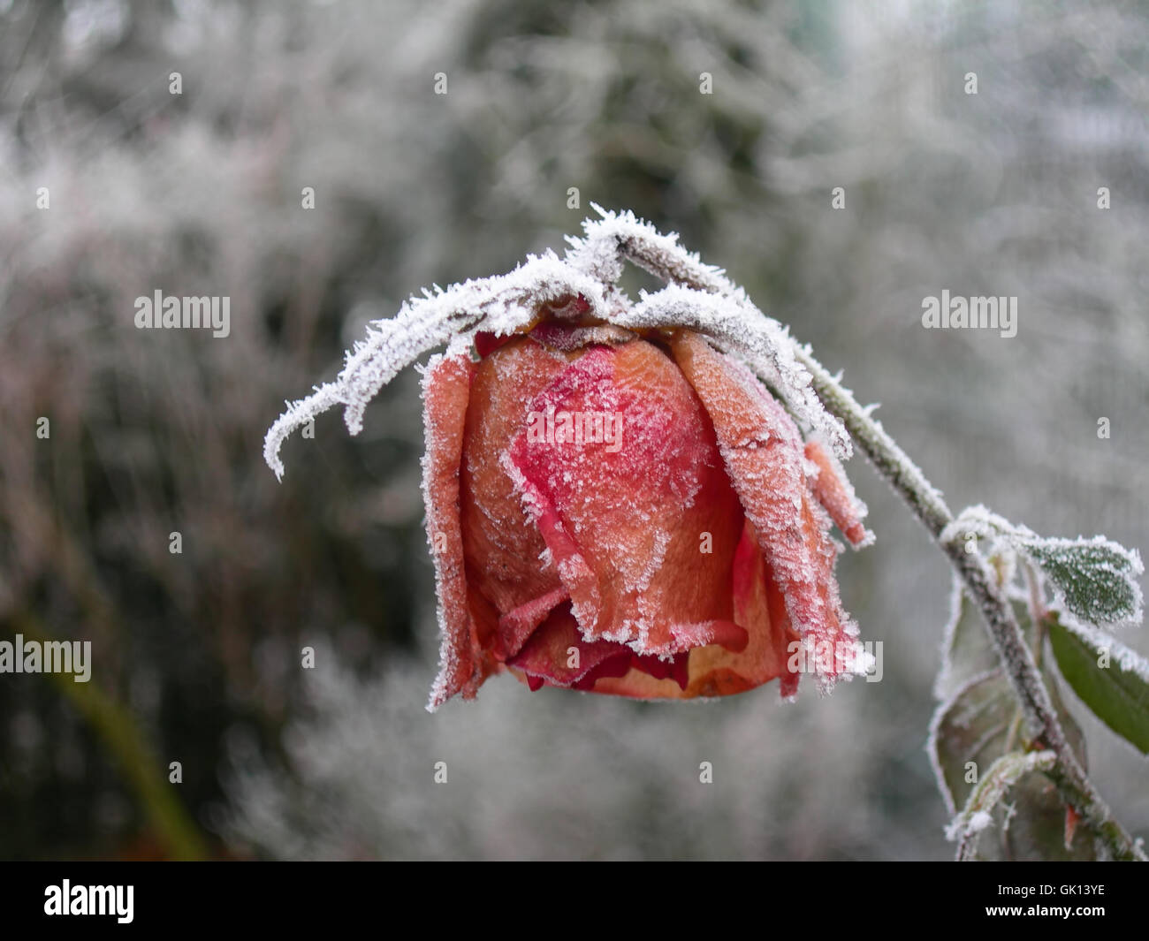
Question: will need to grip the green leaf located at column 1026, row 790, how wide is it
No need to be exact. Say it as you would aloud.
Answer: Two centimetres.

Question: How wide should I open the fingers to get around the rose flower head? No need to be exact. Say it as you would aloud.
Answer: Six centimetres.

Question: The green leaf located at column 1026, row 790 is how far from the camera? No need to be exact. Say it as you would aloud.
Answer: Nineteen centimetres.

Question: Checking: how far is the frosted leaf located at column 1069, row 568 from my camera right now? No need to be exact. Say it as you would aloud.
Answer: Sixteen centimetres.

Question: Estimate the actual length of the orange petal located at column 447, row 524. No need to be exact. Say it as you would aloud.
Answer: Four centimetres.

